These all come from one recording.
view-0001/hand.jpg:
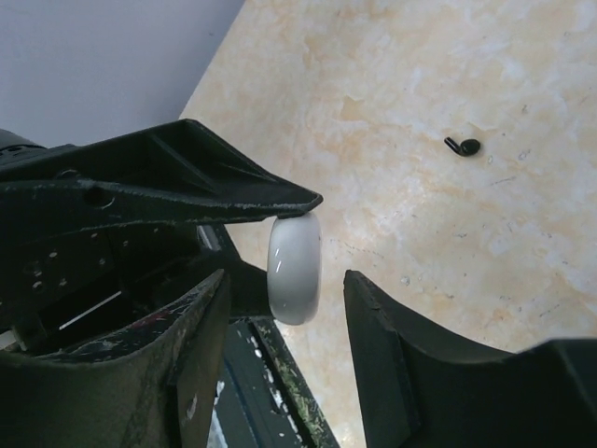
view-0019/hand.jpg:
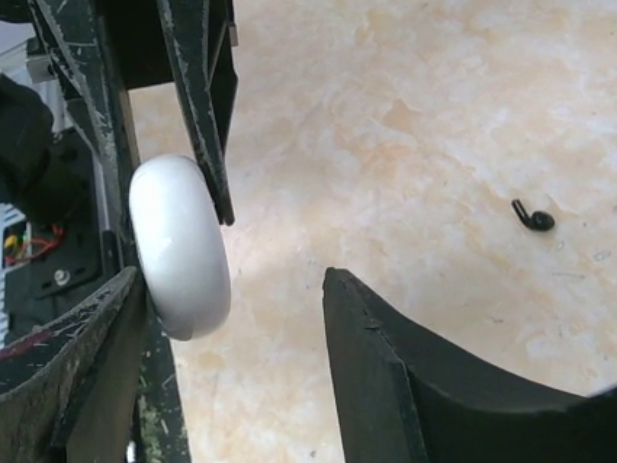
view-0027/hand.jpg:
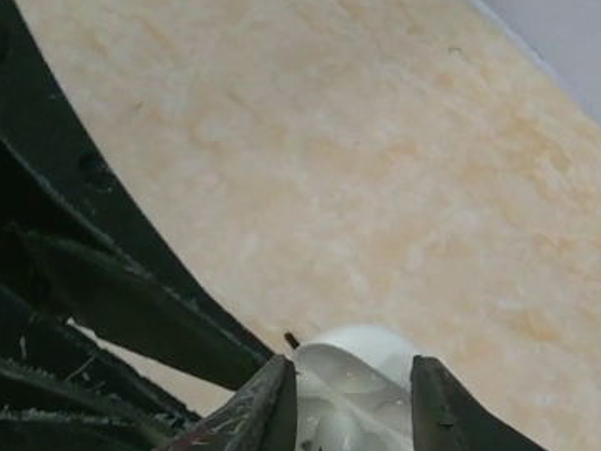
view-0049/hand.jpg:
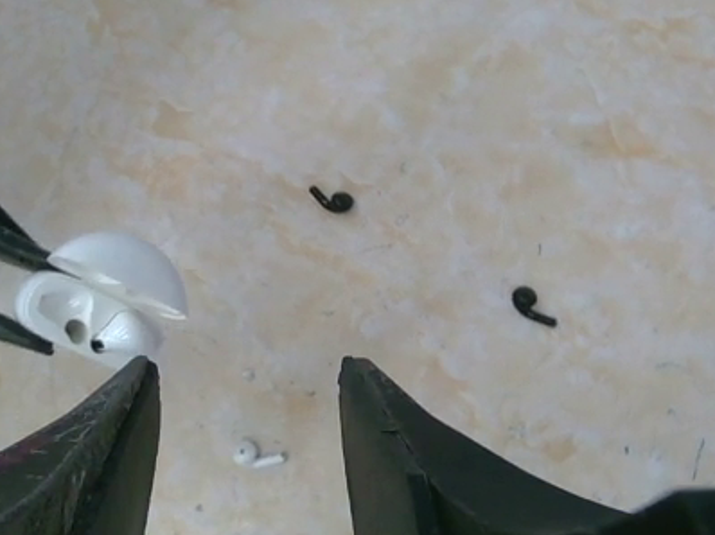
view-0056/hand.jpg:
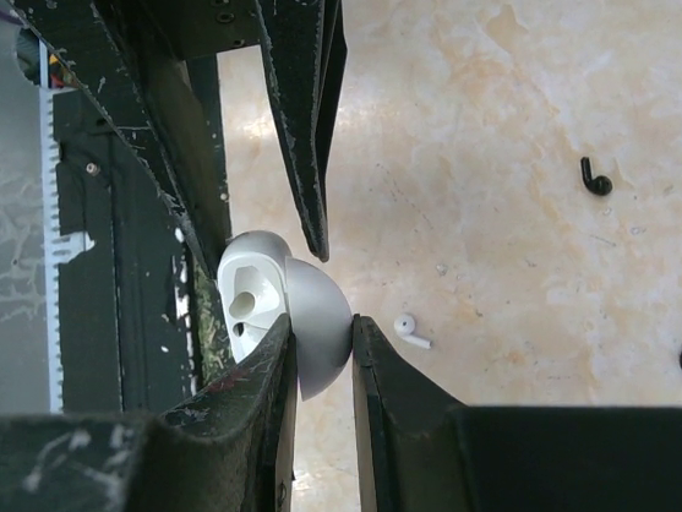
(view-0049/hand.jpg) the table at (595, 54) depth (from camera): 51 centimeters
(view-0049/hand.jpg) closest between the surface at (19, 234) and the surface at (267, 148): The surface at (19, 234)
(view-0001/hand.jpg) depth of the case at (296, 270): 14 centimeters
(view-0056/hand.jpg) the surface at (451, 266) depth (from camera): 37 centimeters
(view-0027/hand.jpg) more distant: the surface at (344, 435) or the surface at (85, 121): The surface at (85, 121)
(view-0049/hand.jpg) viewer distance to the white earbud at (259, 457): 44 centimeters
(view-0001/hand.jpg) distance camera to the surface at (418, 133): 36 centimeters
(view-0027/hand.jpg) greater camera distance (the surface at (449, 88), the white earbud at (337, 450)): The surface at (449, 88)
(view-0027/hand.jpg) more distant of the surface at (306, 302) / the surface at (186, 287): The surface at (306, 302)
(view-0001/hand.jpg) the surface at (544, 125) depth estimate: 29 centimeters
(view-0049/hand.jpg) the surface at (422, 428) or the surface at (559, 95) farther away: The surface at (559, 95)
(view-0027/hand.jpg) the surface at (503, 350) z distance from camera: 50 centimeters
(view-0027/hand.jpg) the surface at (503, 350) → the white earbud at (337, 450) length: 38 centimeters
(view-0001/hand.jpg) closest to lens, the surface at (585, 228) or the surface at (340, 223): The surface at (585, 228)
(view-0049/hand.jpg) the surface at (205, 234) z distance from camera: 49 centimeters
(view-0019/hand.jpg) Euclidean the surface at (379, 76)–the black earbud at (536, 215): 20 centimeters
